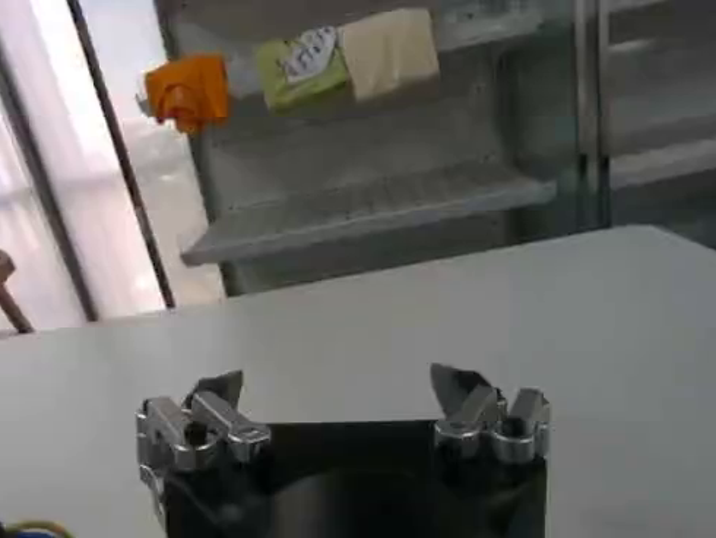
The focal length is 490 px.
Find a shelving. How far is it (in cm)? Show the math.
Location: (469, 189)
Edges: (199, 240), (531, 178)
Size in the image = √((531 − 199)² + (240 − 178)²) = 338 px
True size ≈ 85.7 cm
Depth = focal length × true size / size in the image = 490 × 85.7 / 338 = 124.2 cm
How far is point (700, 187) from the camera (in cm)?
140.8
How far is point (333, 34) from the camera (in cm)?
104.0
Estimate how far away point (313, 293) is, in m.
0.606
